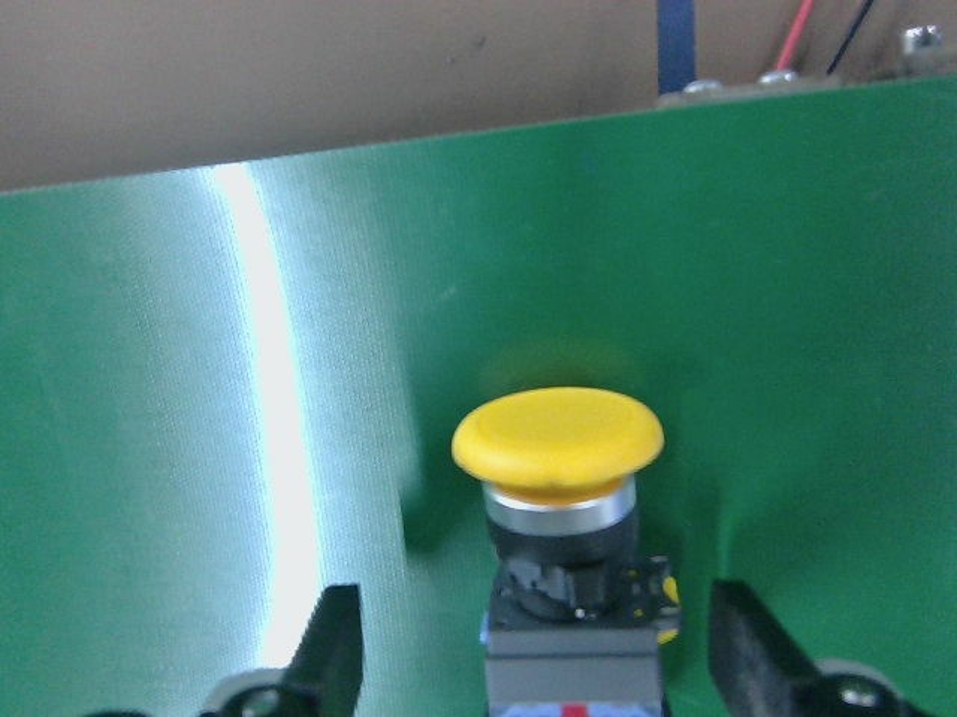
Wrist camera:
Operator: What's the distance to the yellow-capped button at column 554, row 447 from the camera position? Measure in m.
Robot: It's roughly 0.131 m from the lens.
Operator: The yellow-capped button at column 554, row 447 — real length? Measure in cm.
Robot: 4.2 cm or so.
